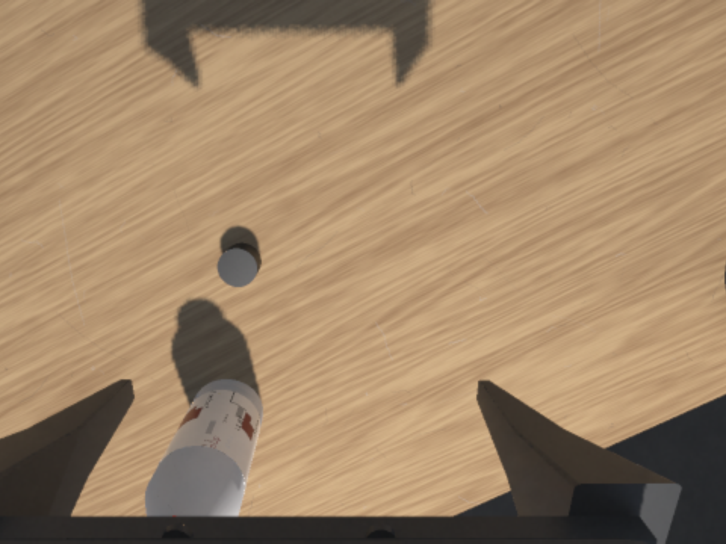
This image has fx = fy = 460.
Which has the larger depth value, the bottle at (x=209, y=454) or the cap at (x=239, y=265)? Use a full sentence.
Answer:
Given the bottle at (x=209, y=454) and the cap at (x=239, y=265), the farther one from the lens is the cap.
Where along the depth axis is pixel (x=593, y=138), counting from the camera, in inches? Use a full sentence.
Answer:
The distance between the lens and pixel (x=593, y=138) is 12 inches.
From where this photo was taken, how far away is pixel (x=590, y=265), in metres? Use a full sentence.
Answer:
Pixel (x=590, y=265) has a depth from the camera of 0.32 metres.
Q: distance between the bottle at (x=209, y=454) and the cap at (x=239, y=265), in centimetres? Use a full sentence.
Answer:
distance from the bottle at (x=209, y=454) to the cap at (x=239, y=265) is roughly 11 centimetres
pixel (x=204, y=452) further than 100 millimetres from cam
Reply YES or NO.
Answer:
YES
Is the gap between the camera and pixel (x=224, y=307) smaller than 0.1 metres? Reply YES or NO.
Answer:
NO
